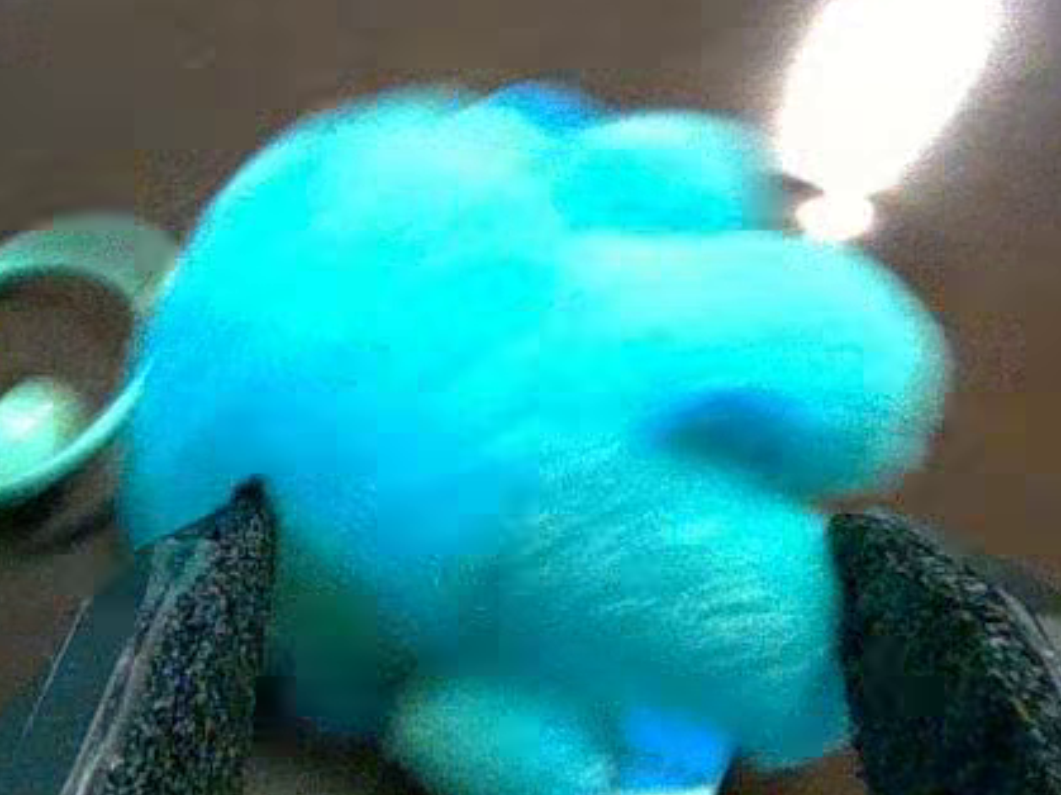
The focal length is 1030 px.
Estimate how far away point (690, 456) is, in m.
0.098
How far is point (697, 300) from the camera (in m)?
0.098
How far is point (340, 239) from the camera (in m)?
0.103
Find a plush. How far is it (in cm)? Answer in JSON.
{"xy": [535, 510], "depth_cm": 9.5}
